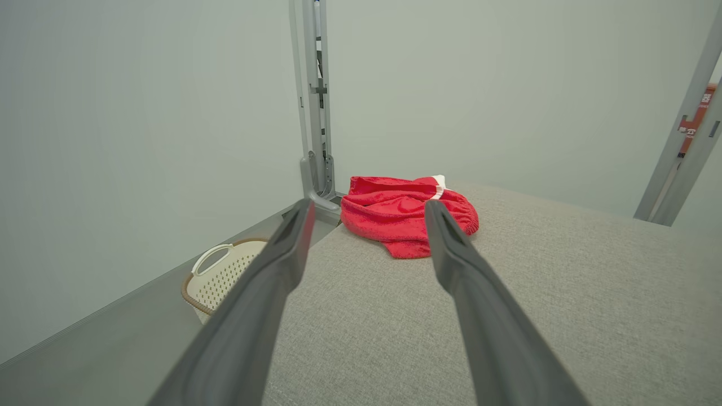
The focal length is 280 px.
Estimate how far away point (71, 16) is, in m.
0.473
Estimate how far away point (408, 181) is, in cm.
45.6
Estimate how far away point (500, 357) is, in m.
0.055
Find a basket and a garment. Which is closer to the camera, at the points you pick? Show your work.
Basket: pixel (218, 276), depth ≈ 68.1 cm
Garment: pixel (403, 214), depth ≈ 37.3 cm
Depths: 37.3 < 68.1
Closer to the camera: garment
